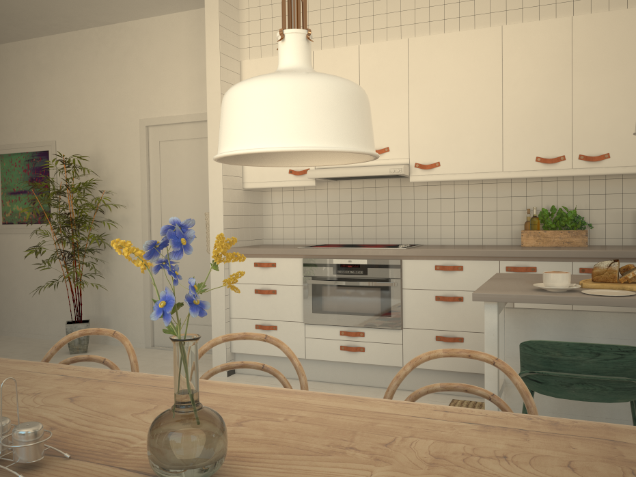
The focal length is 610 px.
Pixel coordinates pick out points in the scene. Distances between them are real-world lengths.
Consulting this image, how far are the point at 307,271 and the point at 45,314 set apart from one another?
312 centimetres

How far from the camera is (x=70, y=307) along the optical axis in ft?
18.7

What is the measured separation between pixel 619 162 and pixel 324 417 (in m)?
3.12

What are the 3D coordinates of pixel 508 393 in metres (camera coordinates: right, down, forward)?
(0.79, 0.64, 2.52)

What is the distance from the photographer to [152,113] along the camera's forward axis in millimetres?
5260

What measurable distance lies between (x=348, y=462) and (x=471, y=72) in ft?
11.2

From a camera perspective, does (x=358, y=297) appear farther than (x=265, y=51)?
No

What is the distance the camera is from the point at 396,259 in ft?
12.8

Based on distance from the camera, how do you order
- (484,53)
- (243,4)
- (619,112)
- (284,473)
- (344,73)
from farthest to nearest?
1. (243,4)
2. (344,73)
3. (484,53)
4. (619,112)
5. (284,473)

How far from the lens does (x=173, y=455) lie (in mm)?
841

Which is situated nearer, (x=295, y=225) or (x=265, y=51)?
(x=265, y=51)

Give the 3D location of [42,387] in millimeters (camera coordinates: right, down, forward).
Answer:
(-638, 346, 1391)

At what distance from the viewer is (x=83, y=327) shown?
5161 millimetres

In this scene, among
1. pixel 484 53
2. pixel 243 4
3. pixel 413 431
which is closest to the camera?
pixel 413 431

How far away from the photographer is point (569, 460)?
0.95 meters

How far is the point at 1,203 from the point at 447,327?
4.62 m

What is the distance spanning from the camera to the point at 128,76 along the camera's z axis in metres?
5.35

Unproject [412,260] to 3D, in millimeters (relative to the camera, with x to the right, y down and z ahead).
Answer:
(600, 137, 3867)

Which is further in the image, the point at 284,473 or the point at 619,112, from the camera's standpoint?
the point at 619,112

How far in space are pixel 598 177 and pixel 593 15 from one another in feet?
3.28

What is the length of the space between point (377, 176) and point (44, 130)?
11.3ft

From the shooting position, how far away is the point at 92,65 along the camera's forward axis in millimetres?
5496

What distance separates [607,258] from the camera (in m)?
3.45
